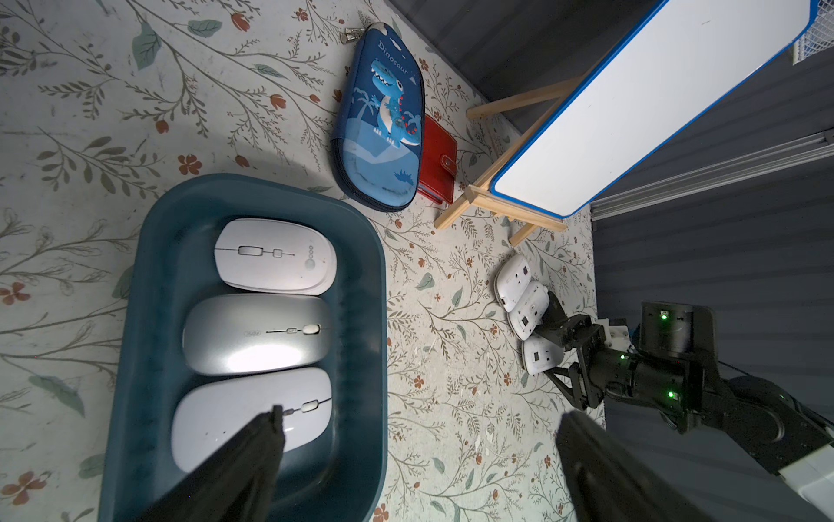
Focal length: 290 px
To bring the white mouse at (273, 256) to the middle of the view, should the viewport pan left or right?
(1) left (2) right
1

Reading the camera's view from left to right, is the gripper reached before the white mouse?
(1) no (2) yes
1

